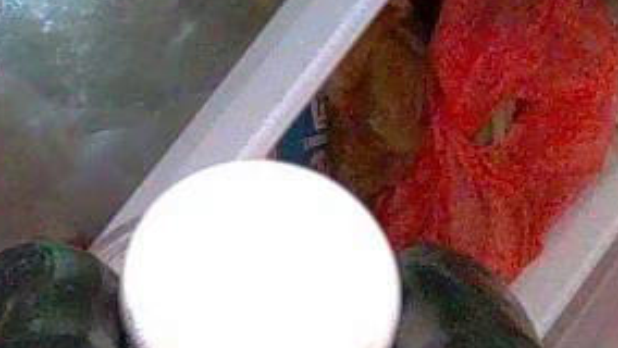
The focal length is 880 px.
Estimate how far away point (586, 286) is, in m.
0.405
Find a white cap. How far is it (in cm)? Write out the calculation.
Position in the image: (257, 283)
Opposite edges: (122, 308), (399, 308)
Size in pixels = 399 - 122 = 277 px
Actual size ≈ 2.8 cm
Depth = focal length * actual size / size in pixels = 880 * 2.8 / 277 = 8.9 cm
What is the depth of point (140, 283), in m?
0.089
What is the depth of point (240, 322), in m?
0.087
